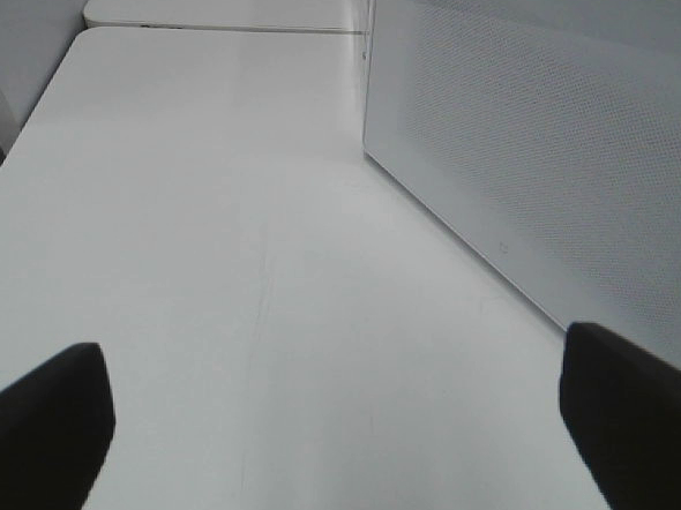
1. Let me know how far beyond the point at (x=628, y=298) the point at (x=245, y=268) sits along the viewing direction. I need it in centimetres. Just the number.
10.4
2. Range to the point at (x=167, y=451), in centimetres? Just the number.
36.6
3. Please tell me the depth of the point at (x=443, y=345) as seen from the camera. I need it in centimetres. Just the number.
42.0
